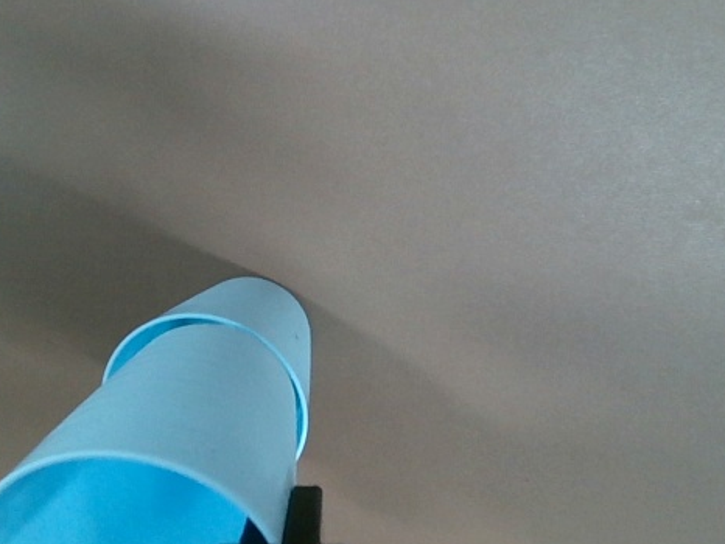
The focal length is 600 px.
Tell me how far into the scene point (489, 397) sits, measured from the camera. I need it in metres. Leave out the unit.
0.286
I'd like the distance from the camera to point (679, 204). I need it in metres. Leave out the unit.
0.258
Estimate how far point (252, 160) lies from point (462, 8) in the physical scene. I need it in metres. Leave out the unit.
0.105
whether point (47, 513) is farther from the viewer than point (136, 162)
no
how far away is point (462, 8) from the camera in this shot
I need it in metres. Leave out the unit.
0.243
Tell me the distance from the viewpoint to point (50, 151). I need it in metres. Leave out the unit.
0.267
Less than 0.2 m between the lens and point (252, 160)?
no
